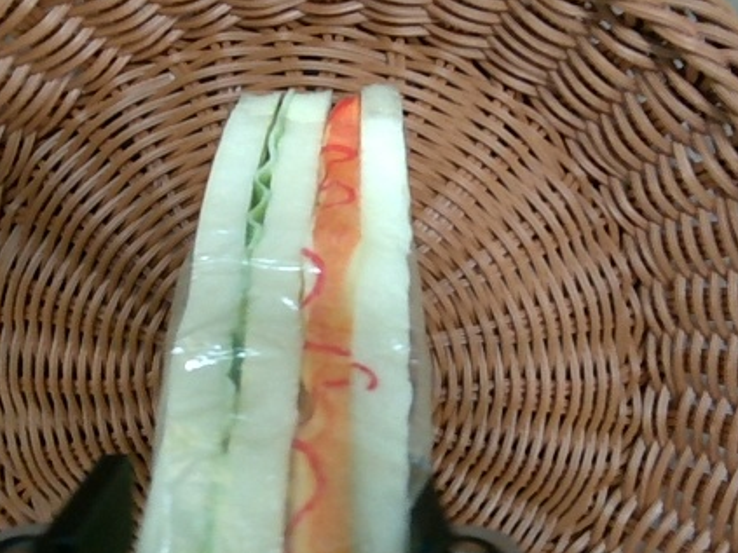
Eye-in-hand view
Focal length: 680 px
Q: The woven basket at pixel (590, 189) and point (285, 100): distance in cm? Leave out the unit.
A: 10.1
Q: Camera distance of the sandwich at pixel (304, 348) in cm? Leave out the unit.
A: 13.5
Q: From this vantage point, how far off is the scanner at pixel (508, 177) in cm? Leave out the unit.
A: scanner not visible
